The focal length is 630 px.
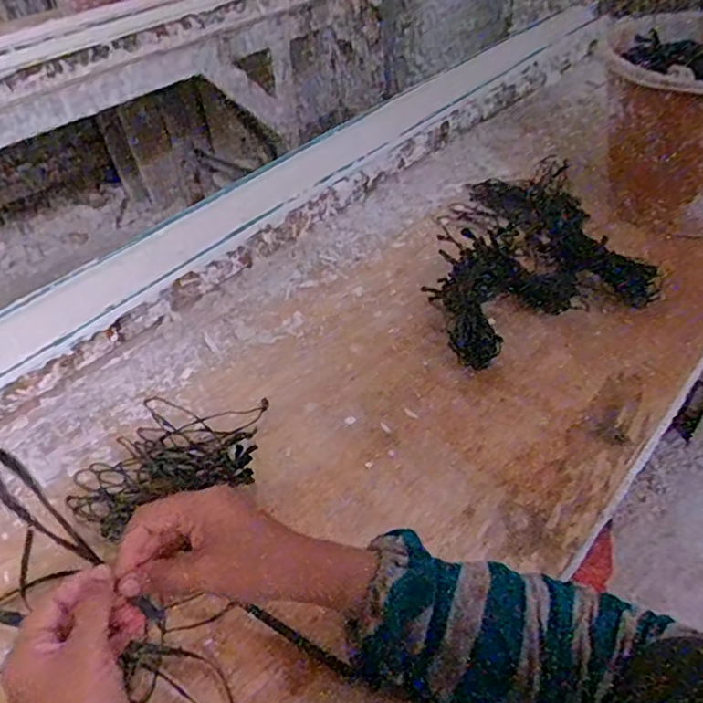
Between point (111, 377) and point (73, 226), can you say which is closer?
point (111, 377)

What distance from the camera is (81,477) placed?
557 millimetres

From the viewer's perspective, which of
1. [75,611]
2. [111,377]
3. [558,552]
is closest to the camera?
[75,611]

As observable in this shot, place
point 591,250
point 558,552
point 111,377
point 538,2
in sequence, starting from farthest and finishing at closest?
point 538,2 > point 591,250 > point 111,377 > point 558,552

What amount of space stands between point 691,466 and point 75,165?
2.310m

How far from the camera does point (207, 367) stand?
65.6 centimetres

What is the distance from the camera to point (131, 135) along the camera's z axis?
7.721 feet

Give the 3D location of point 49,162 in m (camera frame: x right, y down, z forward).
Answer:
(-1.142, -0.717, 2.392)

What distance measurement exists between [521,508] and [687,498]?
1157 mm

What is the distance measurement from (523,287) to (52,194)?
7.414 ft

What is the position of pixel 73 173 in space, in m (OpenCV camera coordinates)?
(-1.073, -0.685, 2.439)

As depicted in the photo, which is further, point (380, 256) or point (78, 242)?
point (78, 242)

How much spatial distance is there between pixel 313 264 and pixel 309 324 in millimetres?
112

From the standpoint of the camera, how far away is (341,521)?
52.3 cm

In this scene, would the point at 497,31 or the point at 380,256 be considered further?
the point at 497,31

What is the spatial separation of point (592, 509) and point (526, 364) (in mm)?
168

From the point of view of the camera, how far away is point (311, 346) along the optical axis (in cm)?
67.8

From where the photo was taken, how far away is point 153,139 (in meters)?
2.365

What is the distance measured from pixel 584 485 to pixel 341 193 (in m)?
0.492

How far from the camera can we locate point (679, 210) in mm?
822

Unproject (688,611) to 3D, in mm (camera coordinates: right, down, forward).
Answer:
(695, 535, 1302)

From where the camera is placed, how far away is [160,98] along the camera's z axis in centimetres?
225.9

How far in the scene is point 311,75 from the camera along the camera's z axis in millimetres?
2272
